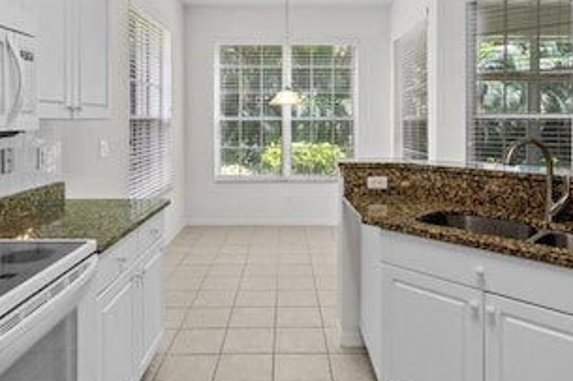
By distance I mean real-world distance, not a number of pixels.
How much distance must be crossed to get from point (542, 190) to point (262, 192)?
174 inches

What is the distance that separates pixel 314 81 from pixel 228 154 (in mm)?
1455

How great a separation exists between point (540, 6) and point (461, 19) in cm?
60

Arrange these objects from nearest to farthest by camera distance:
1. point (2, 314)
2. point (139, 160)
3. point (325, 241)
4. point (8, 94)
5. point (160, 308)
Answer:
point (2, 314) < point (8, 94) < point (160, 308) < point (139, 160) < point (325, 241)

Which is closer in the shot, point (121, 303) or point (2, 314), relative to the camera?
point (2, 314)

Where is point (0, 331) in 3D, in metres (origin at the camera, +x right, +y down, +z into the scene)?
(-0.68, 0.32, 1.25)

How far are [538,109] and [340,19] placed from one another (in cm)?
314

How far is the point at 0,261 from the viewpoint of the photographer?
1619 millimetres

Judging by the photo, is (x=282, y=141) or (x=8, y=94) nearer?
(x=8, y=94)

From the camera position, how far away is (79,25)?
241cm

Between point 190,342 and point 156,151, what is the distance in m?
2.48

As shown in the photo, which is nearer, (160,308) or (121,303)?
(121,303)

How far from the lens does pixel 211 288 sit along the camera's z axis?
412 cm

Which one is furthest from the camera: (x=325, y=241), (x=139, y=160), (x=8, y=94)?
(x=325, y=241)

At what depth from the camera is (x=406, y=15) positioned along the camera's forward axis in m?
5.35

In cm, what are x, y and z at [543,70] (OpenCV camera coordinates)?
(192, -91, 375)

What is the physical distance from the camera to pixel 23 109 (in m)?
1.70

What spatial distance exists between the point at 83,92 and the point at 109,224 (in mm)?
713

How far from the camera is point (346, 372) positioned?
2.79 meters

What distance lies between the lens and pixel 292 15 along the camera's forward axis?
244 inches

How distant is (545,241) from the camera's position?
2207mm

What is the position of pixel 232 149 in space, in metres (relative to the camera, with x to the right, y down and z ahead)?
(-0.71, -0.56, 6.55)

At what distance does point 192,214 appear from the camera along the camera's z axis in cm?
655
